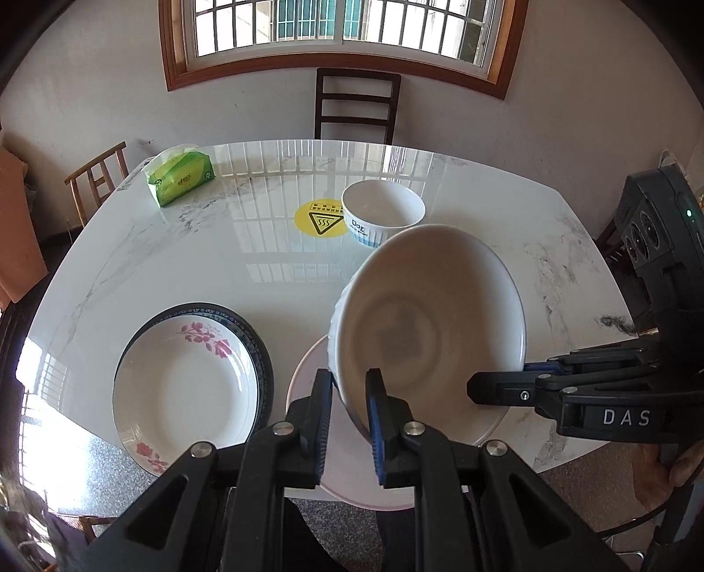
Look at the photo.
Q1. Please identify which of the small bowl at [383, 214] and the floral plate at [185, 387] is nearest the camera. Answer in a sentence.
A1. Of the two, the small bowl at [383, 214] and the floral plate at [185, 387], the one nearest the camera is the floral plate.

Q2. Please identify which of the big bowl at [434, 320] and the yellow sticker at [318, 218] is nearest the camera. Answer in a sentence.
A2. Of the two, the big bowl at [434, 320] and the yellow sticker at [318, 218], the one nearest the camera is the big bowl.

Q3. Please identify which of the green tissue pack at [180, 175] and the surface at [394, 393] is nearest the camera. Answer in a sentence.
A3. Of the two, the green tissue pack at [180, 175] and the surface at [394, 393], the one nearest the camera is the surface at [394, 393].

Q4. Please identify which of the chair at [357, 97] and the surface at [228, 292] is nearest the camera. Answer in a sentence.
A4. Of the two, the chair at [357, 97] and the surface at [228, 292], the one nearest the camera is the surface at [228, 292].

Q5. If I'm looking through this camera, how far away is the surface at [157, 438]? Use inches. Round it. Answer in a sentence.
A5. In this image, the depth of the surface at [157, 438] is roughly 7 inches.

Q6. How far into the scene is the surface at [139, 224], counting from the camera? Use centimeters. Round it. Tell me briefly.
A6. The depth of the surface at [139, 224] is 38 centimeters.

